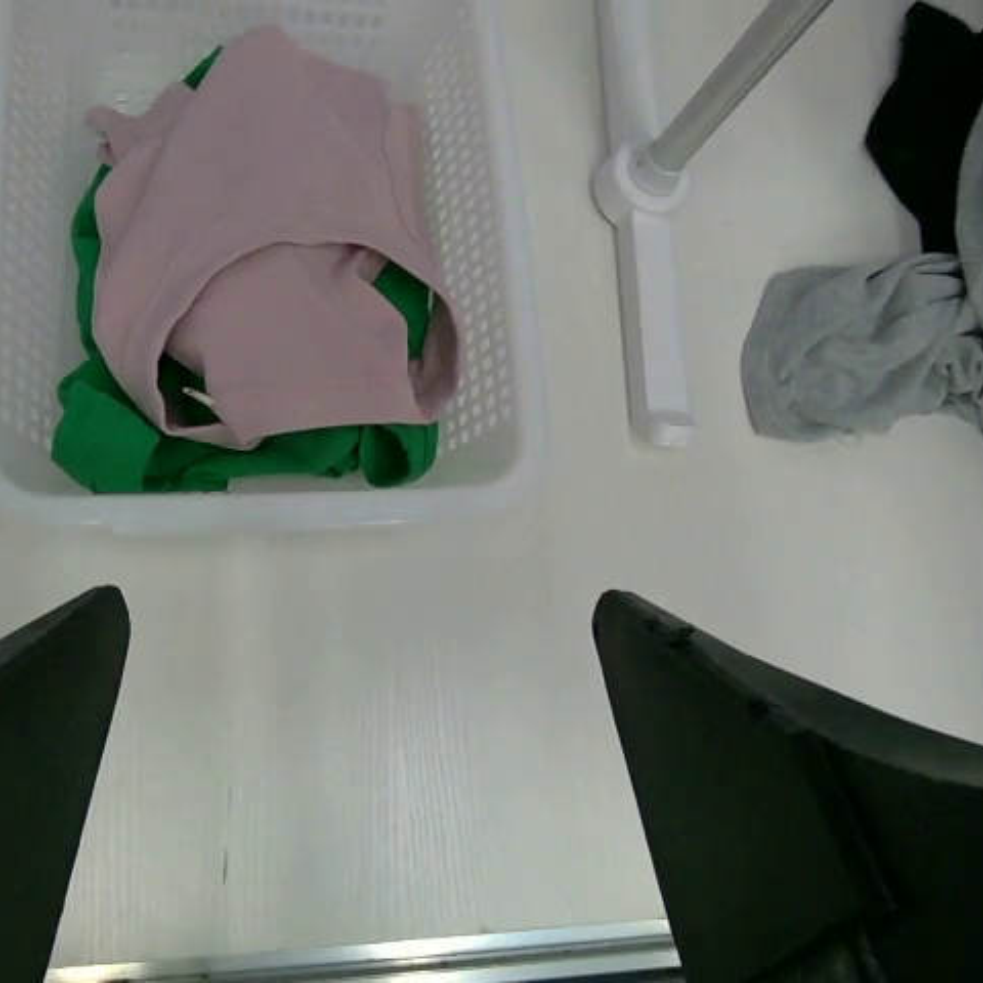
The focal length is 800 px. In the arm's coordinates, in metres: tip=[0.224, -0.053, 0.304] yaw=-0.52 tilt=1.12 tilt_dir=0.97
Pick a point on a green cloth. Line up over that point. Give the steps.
Green cloth: pixel (109, 445)
Going straight down, the gripper lands at: (276, 664)
Gap right in the image ≈ -0.086 m
Gap up in the image ≈ 0.095 m
Image right, in the arm's axes = (cos(yaw), sin(yaw)) = (cos(-0.52), sin(-0.52)) = (0.868, -0.497)
Image up, in the arm's axes = (-sin(yaw), cos(yaw)) = (0.497, 0.868)
Move = gap right × image right + gap up × image up = -0.086 × (0.868, -0.497) + 0.095 × (0.497, 0.868) = (-0.027, 0.125) m
Goal = tip + move = (0.224, -0.053) + (-0.027, 0.125) = (0.197, 0.072) m
Distance to move = √((-0.027)² + 0.125²) = 0.128 m
Lined up before the move (within 0.02 m)? 0.128 ≥ 0.02, so no
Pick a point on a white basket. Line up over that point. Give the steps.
White basket: pixel (58, 56)
Going straight down, the gripper lands at: (276, 664)
Gap right in the image ≈ -0.139 m
Gap up in the image ≈ 0.329 m
Image right, in the arm's axes = (cos(yaw), sin(yaw)) = (cos(-0.52), sin(-0.52)) = (0.868, -0.497)
Image up, in the arm's axes = (-sin(yaw), cos(yaw)) = (0.497, 0.868)
Move = gap right × image right + gap up × image up = -0.139 × (0.868, -0.497) + 0.329 × (0.497, 0.868) = (0.043, 0.355) m
Goal = tip + move = (0.224, -0.053) + (0.043, 0.355) = (0.267, 0.302) m
Distance to move = √(0.043² + 0.355²) = 0.358 m
Lined up before the move (within 0.02 m)? 0.358 ≥ 0.02, so no
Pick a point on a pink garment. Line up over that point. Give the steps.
Pink garment: pixel (259, 195)
Going straight down, the gripper lands at: (276, 664)
Gap right in the image ≈ -0.024 m
Gap up in the image ≈ 0.223 m
Image right, in the arm's axes = (cos(yaw), sin(yaw)) = (cos(-0.52), sin(-0.52)) = (0.868, -0.497)
Image up, in the arm's axes = (-sin(yaw), cos(yaw)) = (0.497, 0.868)
Move = gap right × image right + gap up × image up = -0.024 × (0.868, -0.497) + 0.223 × (0.497, 0.868) = (0.090, 0.205) m
Goal = tip + move = (0.224, -0.053) + (0.090, 0.205) = (0.314, 0.152) m
Distance to move = √(0.090² + 0.205²) = 0.224 m
Lined up before the move (within 0.02 m)? 0.224 ≥ 0.02, so no
